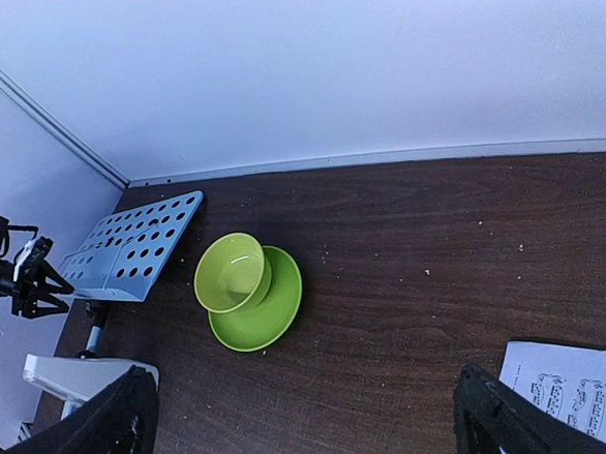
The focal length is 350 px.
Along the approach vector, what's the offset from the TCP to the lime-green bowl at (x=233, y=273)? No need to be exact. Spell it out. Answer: thirty-five centimetres
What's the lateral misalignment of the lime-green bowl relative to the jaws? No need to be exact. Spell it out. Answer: left ten centimetres
